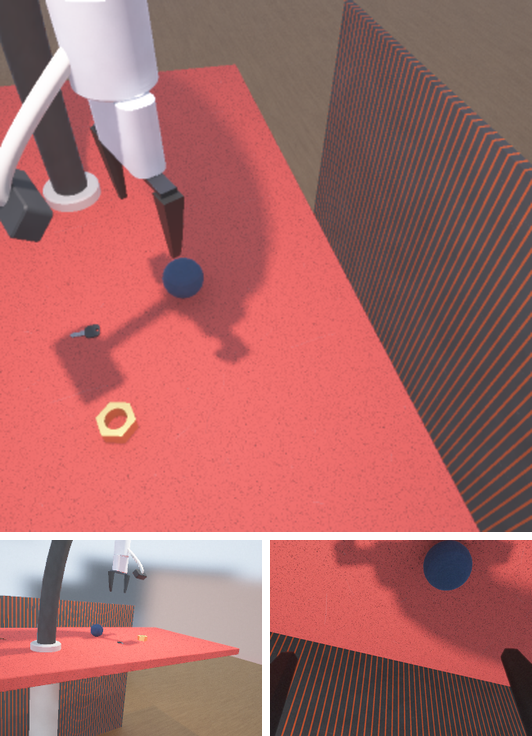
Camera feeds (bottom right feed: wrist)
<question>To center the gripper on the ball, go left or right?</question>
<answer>right</answer>
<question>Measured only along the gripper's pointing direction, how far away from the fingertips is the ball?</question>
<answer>15.0 cm</answer>
